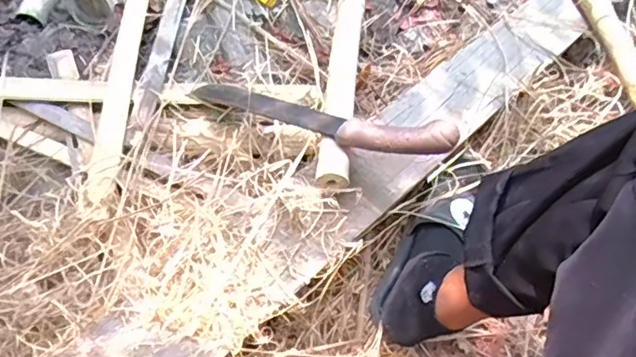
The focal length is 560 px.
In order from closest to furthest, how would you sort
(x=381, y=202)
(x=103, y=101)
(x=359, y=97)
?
(x=381, y=202), (x=103, y=101), (x=359, y=97)

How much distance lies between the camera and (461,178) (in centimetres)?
71.6

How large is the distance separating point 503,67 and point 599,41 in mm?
204

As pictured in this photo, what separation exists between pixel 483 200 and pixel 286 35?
0.515 metres

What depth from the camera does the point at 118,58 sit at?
840 millimetres

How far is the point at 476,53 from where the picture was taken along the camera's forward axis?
79.9cm

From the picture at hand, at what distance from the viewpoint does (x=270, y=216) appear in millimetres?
623

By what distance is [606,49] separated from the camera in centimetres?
86.1

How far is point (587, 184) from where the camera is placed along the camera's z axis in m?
0.451

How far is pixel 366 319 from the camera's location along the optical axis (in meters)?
0.700

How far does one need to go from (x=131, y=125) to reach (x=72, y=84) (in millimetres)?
121

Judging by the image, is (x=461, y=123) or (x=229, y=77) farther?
(x=229, y=77)

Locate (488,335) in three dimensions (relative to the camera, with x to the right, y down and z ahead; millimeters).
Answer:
(224, 207, 737)

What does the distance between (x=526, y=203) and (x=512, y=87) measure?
302 millimetres

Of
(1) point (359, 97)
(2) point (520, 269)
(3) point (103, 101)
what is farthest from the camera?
(1) point (359, 97)

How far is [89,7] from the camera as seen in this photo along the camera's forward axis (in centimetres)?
91.8

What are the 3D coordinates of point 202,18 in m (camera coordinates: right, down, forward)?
(-0.188, -0.260, 0.913)

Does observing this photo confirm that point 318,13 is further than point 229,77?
Yes

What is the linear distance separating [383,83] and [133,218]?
432 mm

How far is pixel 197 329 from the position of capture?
556 mm

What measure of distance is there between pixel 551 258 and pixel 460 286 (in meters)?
0.119

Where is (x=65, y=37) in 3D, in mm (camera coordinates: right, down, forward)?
(-410, -229, 910)
